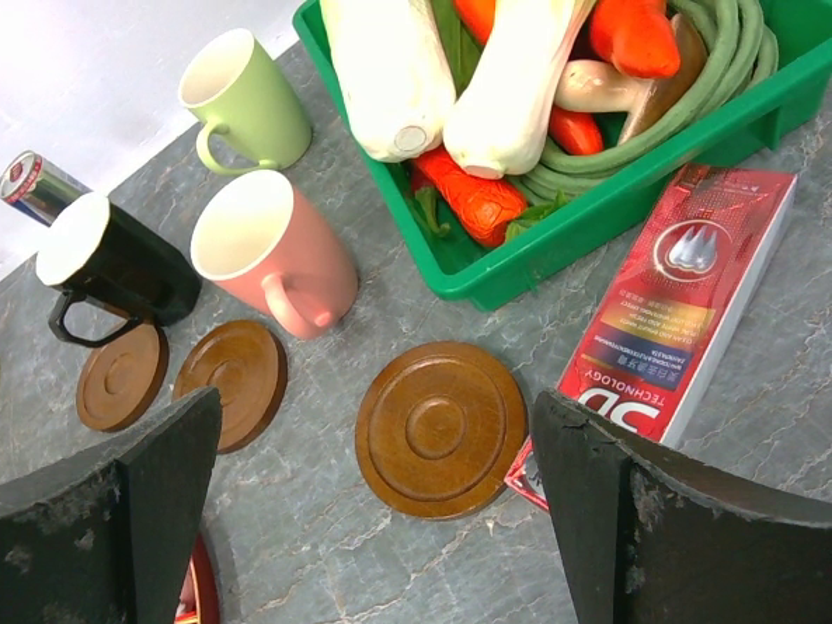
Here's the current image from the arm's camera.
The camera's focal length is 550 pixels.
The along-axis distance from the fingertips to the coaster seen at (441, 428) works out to 3.4 inches.
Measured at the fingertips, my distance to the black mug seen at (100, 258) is 13.6 inches.
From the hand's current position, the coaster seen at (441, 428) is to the right.
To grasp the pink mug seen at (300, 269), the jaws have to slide left.
